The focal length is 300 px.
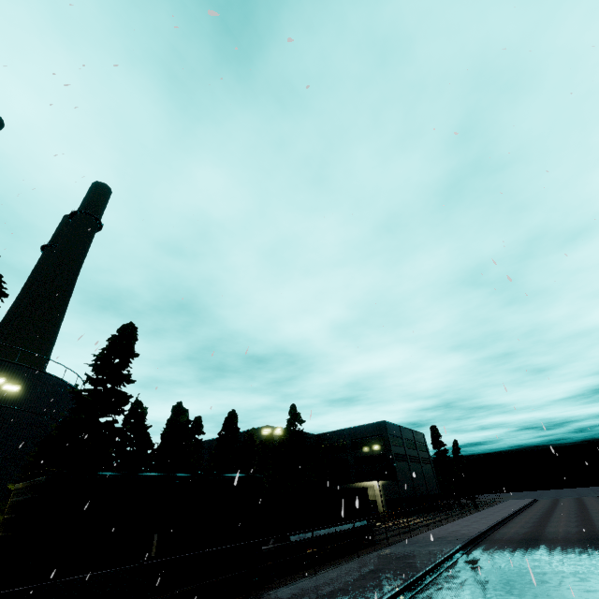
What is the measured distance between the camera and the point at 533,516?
38281mm

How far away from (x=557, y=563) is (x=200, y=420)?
168ft

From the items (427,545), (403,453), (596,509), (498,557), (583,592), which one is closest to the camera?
(583,592)

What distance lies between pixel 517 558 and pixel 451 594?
29.1 feet

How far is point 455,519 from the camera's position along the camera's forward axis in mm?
39375

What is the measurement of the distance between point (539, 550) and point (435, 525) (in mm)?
18167

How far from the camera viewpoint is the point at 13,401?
21766 millimetres

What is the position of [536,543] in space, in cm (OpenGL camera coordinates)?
(1724, -1772, -2177)

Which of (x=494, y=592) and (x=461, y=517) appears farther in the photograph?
(x=461, y=517)

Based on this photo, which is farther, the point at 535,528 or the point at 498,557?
the point at 535,528

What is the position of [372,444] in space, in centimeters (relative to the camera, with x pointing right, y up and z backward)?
(1400, -2791, -5781)

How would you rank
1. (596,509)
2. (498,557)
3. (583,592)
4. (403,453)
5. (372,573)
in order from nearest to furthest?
(583,592) < (372,573) < (498,557) < (596,509) < (403,453)

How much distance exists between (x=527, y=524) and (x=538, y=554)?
1772cm

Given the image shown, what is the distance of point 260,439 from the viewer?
54.1m

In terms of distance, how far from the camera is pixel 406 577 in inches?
587

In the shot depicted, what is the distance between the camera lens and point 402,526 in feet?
112

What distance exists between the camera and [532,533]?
85.8 ft

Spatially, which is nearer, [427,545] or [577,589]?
[577,589]

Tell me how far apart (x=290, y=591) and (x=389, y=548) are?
12.3m

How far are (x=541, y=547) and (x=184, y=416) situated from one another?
41565 millimetres

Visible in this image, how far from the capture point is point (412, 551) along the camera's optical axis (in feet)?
68.8

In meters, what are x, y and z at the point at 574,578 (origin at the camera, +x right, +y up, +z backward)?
(12.39, -12.60, -13.51)

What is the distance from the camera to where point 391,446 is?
55781 millimetres
